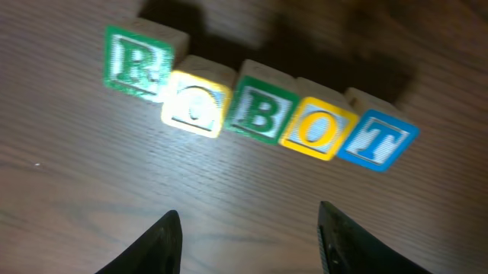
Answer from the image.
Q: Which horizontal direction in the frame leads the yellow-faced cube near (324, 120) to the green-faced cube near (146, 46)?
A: left
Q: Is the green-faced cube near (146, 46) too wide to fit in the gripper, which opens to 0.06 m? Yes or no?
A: no
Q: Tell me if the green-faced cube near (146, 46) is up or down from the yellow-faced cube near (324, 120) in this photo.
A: up
